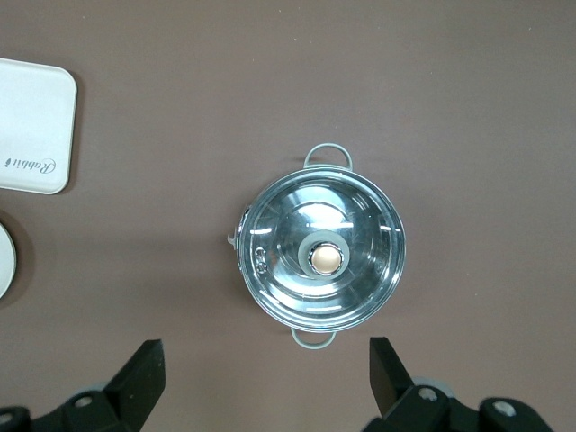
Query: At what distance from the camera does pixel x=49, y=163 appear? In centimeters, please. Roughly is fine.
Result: about 61 cm
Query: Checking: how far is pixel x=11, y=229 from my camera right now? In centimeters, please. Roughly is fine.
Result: about 62 cm
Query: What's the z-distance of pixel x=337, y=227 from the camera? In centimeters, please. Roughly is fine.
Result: about 59 cm
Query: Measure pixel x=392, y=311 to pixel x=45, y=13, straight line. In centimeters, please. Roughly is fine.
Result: about 81 cm
